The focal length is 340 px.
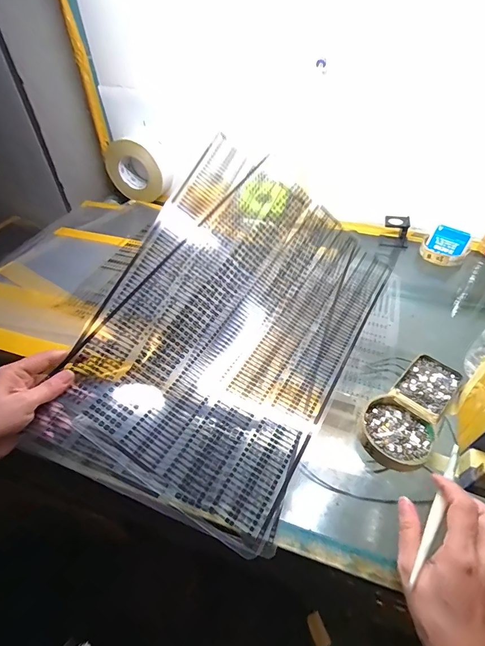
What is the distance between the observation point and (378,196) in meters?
0.796

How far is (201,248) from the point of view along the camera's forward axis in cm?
47.4

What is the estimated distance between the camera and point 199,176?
485 millimetres

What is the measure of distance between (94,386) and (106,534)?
29.8cm

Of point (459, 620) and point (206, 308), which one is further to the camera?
point (206, 308)

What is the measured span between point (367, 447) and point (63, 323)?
18.83 inches

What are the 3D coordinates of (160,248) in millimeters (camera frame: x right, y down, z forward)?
(-108, -98, 444)

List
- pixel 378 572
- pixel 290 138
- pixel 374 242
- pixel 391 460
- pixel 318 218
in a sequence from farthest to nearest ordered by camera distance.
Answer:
pixel 290 138, pixel 374 242, pixel 318 218, pixel 391 460, pixel 378 572

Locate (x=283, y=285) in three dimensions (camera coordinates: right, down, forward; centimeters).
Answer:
(6.4, -5.8, 51.9)

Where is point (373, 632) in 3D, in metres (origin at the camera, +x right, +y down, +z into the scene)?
(0.334, 0.786, 0.849)

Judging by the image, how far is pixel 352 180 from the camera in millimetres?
792

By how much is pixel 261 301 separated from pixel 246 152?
0.237 m

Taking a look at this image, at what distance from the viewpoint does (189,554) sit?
21.89 inches

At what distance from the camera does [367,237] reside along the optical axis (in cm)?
71.0

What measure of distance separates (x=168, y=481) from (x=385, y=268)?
48.5cm

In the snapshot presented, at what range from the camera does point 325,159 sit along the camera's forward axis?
0.783 metres

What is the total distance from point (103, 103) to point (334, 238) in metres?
0.586

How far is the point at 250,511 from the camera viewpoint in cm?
34.0

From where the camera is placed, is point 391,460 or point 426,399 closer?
point 391,460

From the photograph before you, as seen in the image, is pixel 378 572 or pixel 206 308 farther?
pixel 206 308

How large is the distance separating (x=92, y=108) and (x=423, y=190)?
0.754 m

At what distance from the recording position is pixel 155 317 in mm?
440

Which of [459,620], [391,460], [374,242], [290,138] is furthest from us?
[290,138]
